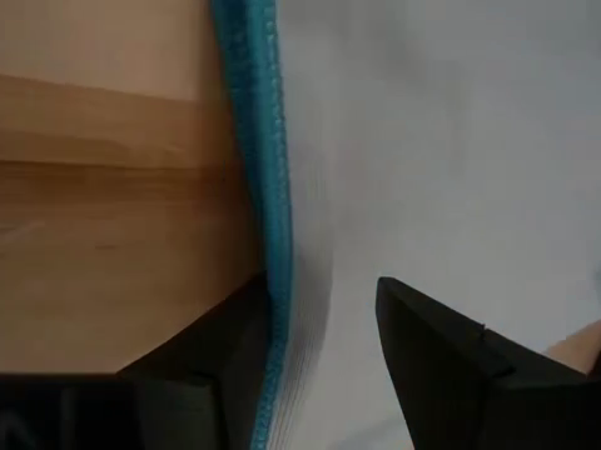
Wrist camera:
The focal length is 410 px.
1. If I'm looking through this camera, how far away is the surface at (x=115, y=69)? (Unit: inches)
around 2.9 in
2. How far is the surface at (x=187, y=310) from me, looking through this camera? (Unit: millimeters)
around 100 mm
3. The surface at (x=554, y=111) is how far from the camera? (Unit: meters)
around 0.171 m
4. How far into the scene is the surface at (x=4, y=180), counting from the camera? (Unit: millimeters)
around 69 mm
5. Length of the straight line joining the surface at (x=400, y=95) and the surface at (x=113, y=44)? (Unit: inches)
around 3.0 in
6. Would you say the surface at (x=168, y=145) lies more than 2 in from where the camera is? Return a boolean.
true
